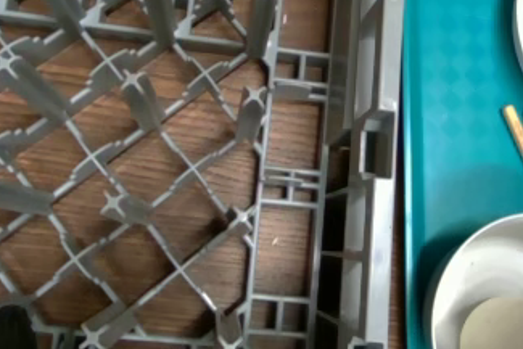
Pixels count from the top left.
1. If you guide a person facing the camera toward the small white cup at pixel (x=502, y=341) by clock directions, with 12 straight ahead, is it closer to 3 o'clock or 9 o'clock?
9 o'clock.
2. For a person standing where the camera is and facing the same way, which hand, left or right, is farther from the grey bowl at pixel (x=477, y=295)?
Left.
